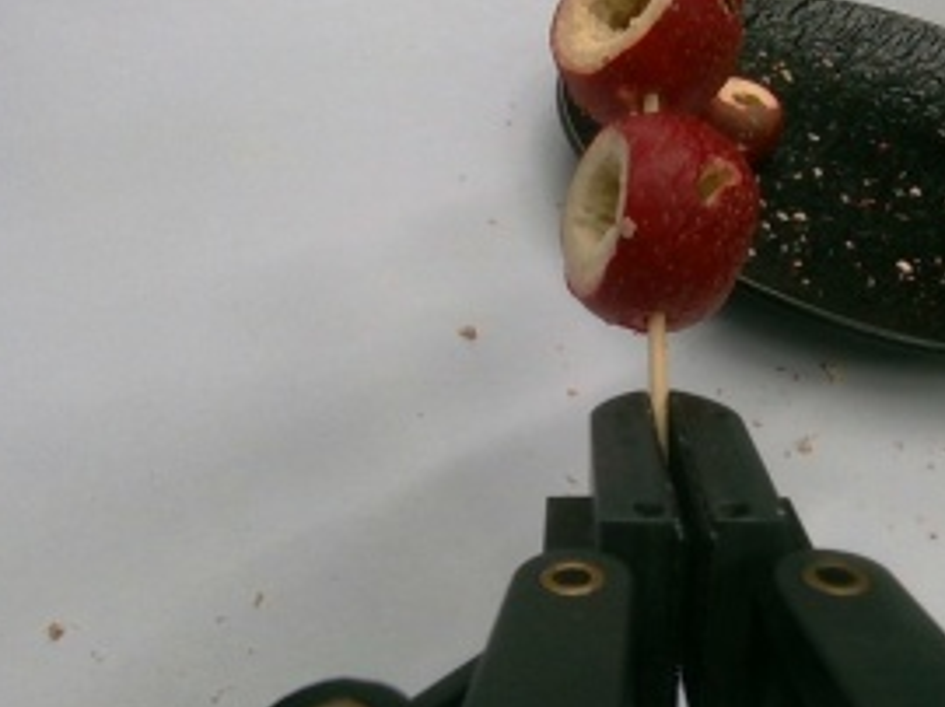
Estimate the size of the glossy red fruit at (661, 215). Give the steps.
True size ≈ 2.3 cm
Edge pixels: (661, 113), (661, 309)
Apparent size = 309 − 113 = 196 px
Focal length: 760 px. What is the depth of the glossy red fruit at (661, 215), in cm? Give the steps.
Distance = focal length × true size / apparent size = 760 × 2.3 / 196 = 8.9 cm
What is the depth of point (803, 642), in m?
0.06
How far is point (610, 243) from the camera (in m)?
0.09
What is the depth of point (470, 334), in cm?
19.8
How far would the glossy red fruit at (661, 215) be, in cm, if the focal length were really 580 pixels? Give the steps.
Distance = focal length × true size / apparent size = 580 × 2.3 / 196 = 6.8 cm
